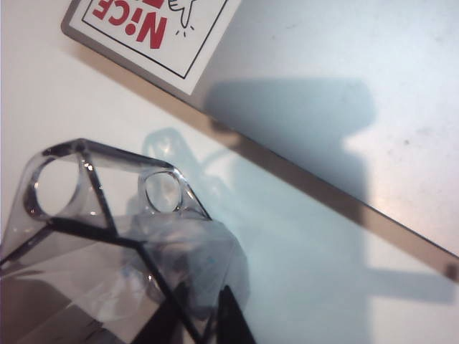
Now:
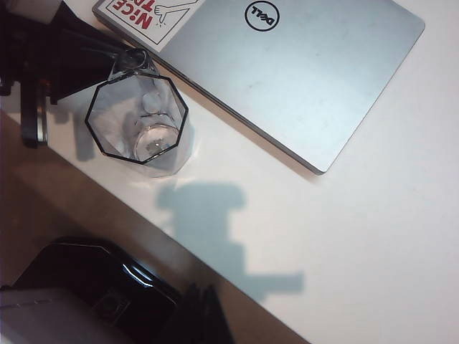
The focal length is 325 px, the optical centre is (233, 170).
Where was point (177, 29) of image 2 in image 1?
[219, 35]
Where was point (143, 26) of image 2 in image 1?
[153, 44]
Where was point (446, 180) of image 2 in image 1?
out of view
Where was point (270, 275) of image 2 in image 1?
out of view
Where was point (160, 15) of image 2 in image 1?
[181, 10]
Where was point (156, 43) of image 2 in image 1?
[182, 75]
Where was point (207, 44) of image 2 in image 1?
[288, 57]
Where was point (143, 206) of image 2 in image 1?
out of view
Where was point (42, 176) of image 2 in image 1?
hidden
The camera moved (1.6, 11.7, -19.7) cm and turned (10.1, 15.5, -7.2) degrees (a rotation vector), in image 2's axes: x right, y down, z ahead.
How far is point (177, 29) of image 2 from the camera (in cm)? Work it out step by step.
In image 1: (219, 35)
Lens distortion: small
With the camera's turn undone = (219, 35) rotated by (-10.1, -15.5, 7.2) degrees = (145, 88)
Shift in y = 88 - 29 = 59 px
Pixels from centre = 88 - 170 = -82 px
Depth = (focal length * move down - pixels from centre * move ahead) / shift = (325 * 11.7 - (-82) * (-19.7)) / 59 = (3802.5 - 1615.4) / 59 = 2187.1 / 59 = 37.1 cm
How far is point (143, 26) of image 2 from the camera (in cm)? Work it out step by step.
In image 1: (153, 44)
Lens distortion: small
With the camera's turn undone = (153, 44) rotated by (-10.1, -15.5, 7.2) degrees = (73, 82)
Shift in x = 73 - 143 = -70 px
Pixels from centre = 73 - 233 = -160 px
Depth = (focal length * move right - pixels from centre * move ahead) / shift = (325 * 1.6 - (-160) * (-19.7)) / (-70) = (520 - 3152) / (-70) = -2632 / (-70) = 37.6 cm
